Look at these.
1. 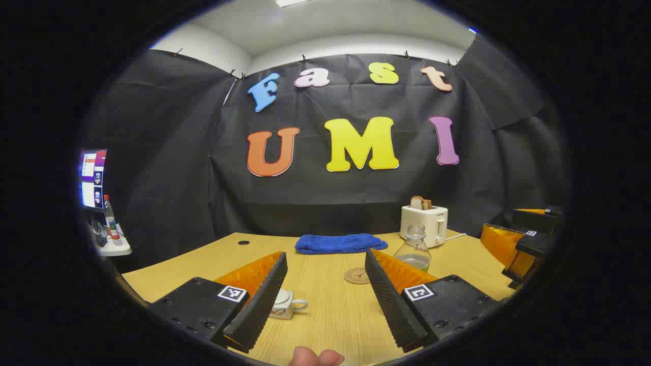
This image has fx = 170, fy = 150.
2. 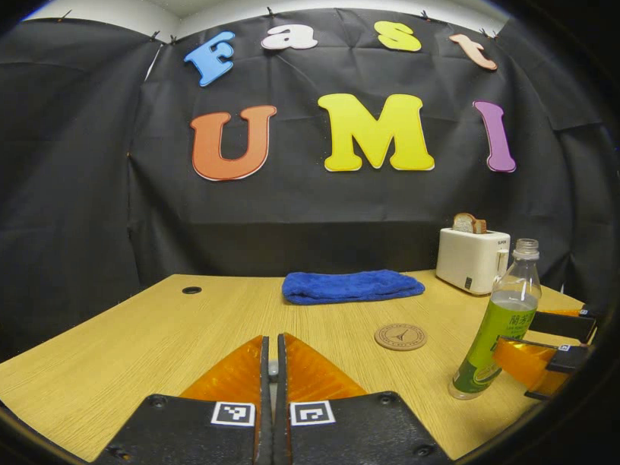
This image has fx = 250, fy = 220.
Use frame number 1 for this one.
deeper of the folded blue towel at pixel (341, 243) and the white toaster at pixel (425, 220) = folded blue towel
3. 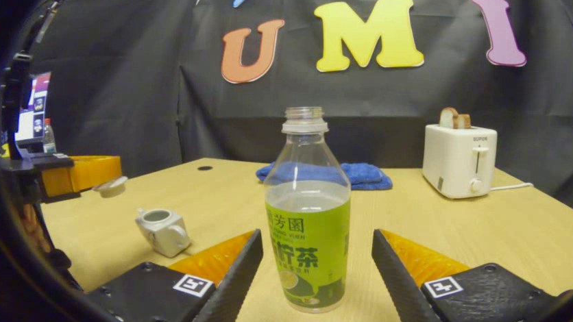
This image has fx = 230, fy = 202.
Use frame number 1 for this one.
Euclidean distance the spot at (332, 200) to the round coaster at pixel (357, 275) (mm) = 413
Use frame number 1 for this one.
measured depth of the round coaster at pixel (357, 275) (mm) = 355
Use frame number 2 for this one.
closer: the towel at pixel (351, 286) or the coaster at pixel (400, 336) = coaster
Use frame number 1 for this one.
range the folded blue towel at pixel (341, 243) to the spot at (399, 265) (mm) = 496
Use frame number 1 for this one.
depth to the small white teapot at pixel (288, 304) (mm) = 185
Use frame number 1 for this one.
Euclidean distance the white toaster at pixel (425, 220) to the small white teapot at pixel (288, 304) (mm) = 465
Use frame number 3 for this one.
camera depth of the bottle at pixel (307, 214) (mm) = 136
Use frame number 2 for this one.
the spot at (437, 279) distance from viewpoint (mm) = 609
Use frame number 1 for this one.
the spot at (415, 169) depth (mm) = 649
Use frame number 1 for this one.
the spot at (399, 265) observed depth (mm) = 106
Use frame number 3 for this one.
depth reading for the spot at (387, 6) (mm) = 519
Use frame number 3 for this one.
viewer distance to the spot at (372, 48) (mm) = 585
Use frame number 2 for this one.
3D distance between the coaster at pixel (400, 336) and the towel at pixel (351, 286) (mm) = 220
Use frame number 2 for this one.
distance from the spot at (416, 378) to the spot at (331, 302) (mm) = 295
